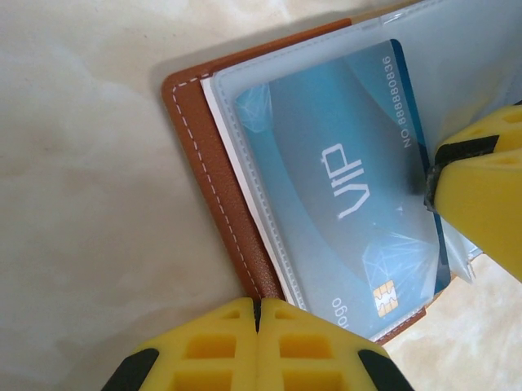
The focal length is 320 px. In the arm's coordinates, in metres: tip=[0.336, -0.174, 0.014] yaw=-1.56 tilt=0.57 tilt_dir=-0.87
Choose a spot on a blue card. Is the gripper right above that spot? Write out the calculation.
Blue card: at (342, 186)
Where the gripper would land: (255, 312)
Offset right in the image ≈ 0.021 m
Offset up in the image ≈ 0.038 m
Image right, in the arm's axes = (cos(yaw), sin(yaw)) = (cos(-1.56), sin(-1.56)) = (0.011, -1.000)
Image up, in the arm's axes = (-sin(yaw), cos(yaw)) = (1.000, 0.011)
Move = offset right × image right + offset up × image up = 0.021 × (0.011, -1.000) + 0.038 × (1.000, 0.011) = (0.038, -0.021) m
Target = tip + move = (0.336, -0.174) + (0.038, -0.021) = (0.374, -0.195) m
Distance to move = √(0.038² + (-0.021)²) = 0.043 m
Lined up (within 0.02 m)? 0.043 ≥ 0.02, so no
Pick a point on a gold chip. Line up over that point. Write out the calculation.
Gold chip: at (384, 298)
Where the gripper would land: (255, 312)
Offset right in the image ≈ 0.040 m
Offset up in the image ≈ 0.002 m
Image right, in the arm's axes = (cos(yaw), sin(yaw)) = (cos(-1.56), sin(-1.56)) = (0.011, -1.000)
Image up, in the arm's axes = (-sin(yaw), cos(yaw)) = (1.000, 0.011)
Move = offset right × image right + offset up × image up = 0.040 × (0.011, -1.000) + 0.002 × (1.000, 0.011) = (0.002, -0.040) m
Target = tip + move = (0.336, -0.174) + (0.002, -0.040) = (0.338, -0.214) m
Distance to move = √(0.002² + (-0.040)²) = 0.040 m
Already lined up (within 0.02 m)? 0.040 ≥ 0.02, so no
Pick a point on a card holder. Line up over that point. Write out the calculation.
Card holder: at (204, 155)
Where the gripper would land: (255, 312)
Offset right in the image ≈ -0.017 m
Offset up in the image ≈ 0.046 m
Image right, in the arm's axes = (cos(yaw), sin(yaw)) = (cos(-1.56), sin(-1.56)) = (0.011, -1.000)
Image up, in the arm's axes = (-sin(yaw), cos(yaw)) = (1.000, 0.011)
Move = offset right × image right + offset up × image up = -0.017 × (0.011, -1.000) + 0.046 × (1.000, 0.011) = (0.046, 0.018) m
Target = tip + move = (0.336, -0.174) + (0.046, 0.018) = (0.382, -0.156) m
Distance to move = √(0.046² + 0.018²) = 0.049 m
Already lined up (within 0.02 m)? 0.049 ≥ 0.02, so no
